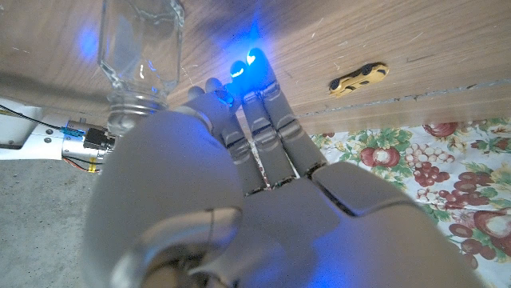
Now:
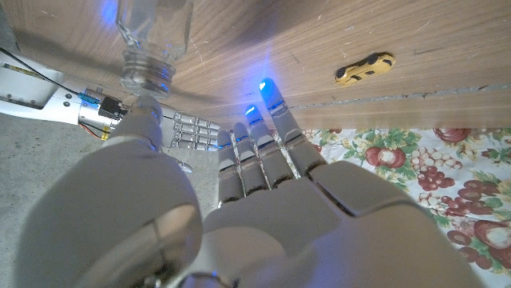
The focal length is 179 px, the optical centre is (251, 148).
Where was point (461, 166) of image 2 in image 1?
[454, 159]
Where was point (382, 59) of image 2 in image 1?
[377, 69]
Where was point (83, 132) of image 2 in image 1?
[67, 164]
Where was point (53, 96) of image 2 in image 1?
[32, 134]
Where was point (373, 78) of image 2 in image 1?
[367, 87]
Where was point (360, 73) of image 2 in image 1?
[355, 83]
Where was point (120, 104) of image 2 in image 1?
[106, 133]
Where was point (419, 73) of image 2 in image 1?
[411, 78]
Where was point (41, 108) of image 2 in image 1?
[20, 147]
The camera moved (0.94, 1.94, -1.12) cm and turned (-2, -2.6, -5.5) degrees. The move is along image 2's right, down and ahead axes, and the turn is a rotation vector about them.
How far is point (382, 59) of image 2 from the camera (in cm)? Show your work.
Match in image 1: (377, 69)
Lens distortion: small, but non-square pixels can throw off triangulation
Estimated depth ≈ 21.1 cm
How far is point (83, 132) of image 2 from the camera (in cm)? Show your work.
Match in image 1: (67, 164)
Lens distortion: small
Corrected for the turn = (67, 164) rotated by (2, 2.6, 5.5) degrees = (83, 141)
Parallax in y = 141 - 132 = 9 px, too small to triangulate
Estimated depth ≈ 66.2 cm
